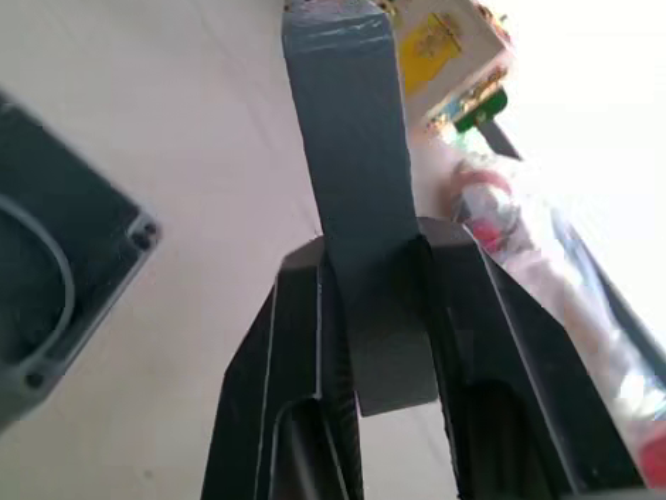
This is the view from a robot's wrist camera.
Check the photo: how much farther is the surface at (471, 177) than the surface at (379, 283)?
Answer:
That's about 42.2 cm.
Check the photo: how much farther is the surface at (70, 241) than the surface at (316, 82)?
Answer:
That's about 10.4 cm.
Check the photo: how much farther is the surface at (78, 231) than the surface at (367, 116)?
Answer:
That's about 10.1 cm.
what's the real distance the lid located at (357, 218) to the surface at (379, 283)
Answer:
Just about 1.1 cm.
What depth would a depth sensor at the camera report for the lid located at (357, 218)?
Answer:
That's 8.5 cm.
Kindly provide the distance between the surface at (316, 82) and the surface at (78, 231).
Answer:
Just about 13.4 cm.
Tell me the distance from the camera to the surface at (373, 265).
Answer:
The camera is 8.8 cm from the surface at (373, 265).
